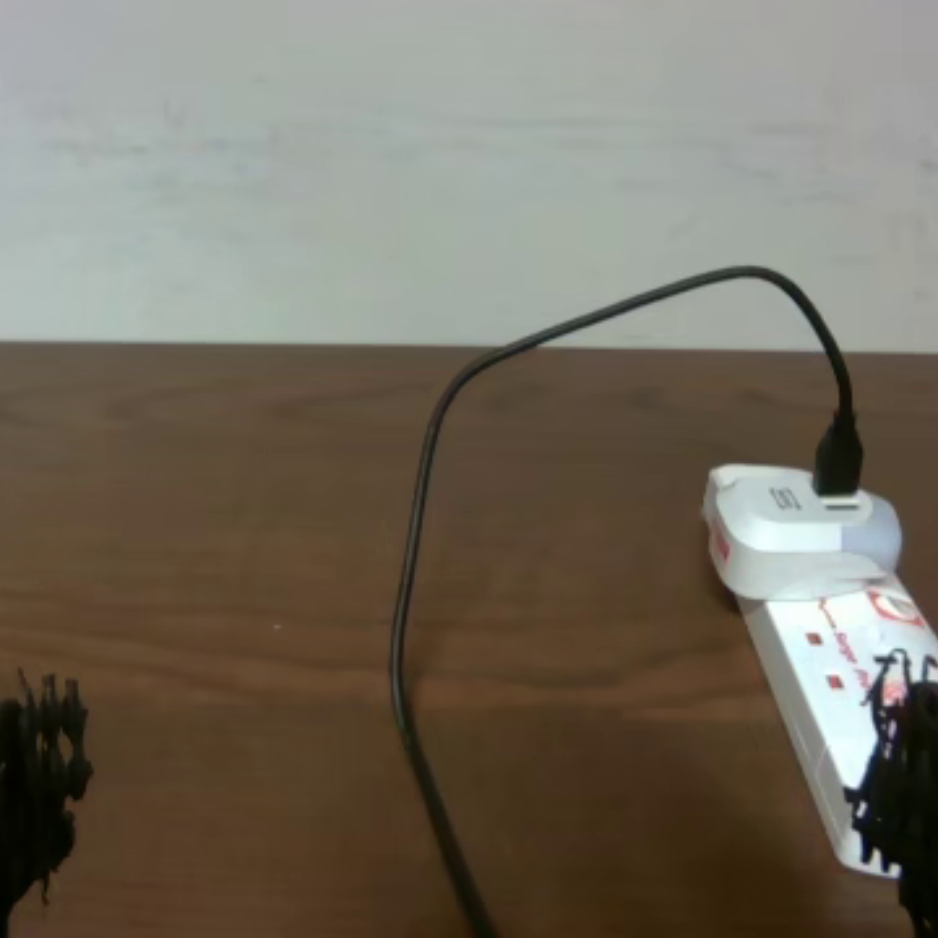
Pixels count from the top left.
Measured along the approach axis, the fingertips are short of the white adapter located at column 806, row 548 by 21.2 cm.
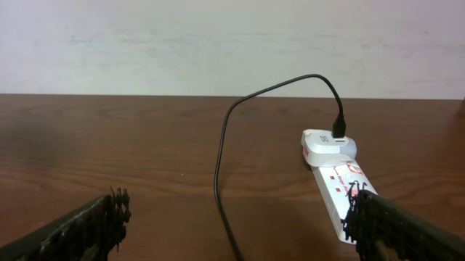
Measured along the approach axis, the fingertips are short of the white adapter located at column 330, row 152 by 21.2 cm.
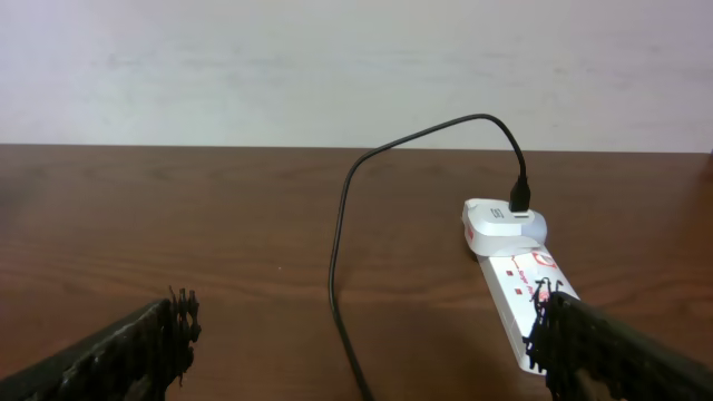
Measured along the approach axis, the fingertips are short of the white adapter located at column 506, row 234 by 21.2 cm.
